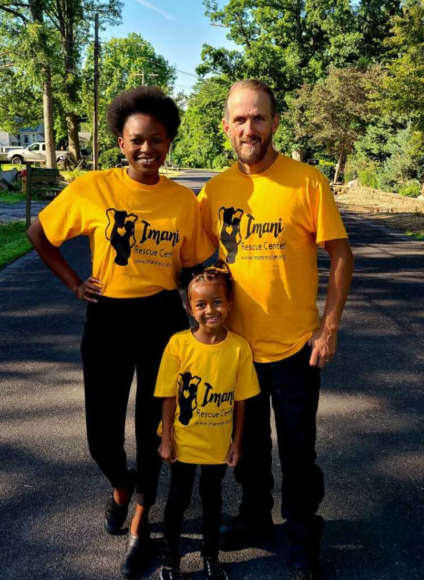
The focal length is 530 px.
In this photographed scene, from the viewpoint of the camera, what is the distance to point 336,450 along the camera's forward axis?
3551 mm

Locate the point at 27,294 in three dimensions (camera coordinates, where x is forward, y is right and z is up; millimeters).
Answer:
(7471, -2625, -68)

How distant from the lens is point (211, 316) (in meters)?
2.29

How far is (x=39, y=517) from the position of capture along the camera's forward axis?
109 inches

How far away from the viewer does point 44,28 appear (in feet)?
82.7

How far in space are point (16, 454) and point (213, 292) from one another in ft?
6.43

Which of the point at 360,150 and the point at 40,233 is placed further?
the point at 360,150

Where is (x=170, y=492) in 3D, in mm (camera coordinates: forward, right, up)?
(2381, -186, -906)

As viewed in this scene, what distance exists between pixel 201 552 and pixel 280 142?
39299 mm

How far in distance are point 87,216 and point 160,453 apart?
1119 millimetres

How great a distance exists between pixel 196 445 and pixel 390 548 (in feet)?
3.77

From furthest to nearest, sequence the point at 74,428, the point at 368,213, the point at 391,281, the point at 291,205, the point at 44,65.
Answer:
the point at 44,65 > the point at 368,213 > the point at 391,281 > the point at 74,428 > the point at 291,205

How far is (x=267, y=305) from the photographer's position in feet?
7.66

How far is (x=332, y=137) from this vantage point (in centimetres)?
3027

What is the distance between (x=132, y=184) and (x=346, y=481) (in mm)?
2147

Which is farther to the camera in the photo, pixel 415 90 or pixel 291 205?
pixel 415 90

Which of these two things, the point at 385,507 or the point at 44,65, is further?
the point at 44,65

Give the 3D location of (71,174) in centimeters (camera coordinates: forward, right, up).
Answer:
(3105, -836, 687)

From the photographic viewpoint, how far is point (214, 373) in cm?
230

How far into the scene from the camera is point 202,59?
41157mm

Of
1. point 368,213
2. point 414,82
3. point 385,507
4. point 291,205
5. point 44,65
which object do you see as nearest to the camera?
point 291,205

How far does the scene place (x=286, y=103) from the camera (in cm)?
3938

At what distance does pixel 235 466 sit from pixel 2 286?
6336mm
